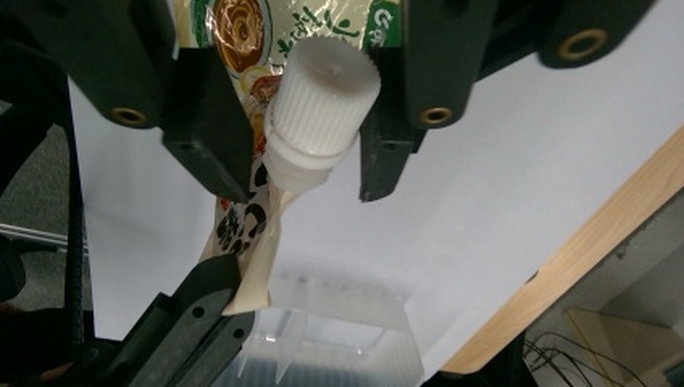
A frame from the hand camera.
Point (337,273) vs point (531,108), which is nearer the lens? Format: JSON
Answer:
{"estimate": "point (531,108)"}
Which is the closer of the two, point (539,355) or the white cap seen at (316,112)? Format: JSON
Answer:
{"estimate": "white cap seen at (316,112)"}
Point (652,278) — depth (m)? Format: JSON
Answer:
{"estimate_m": 1.371}
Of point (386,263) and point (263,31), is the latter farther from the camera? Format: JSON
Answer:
{"estimate": false}
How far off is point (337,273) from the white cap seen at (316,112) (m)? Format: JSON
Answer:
{"estimate_m": 0.347}
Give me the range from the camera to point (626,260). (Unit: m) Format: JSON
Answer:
{"estimate_m": 1.312}
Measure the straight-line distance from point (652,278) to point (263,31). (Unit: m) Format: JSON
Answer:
{"estimate_m": 1.768}
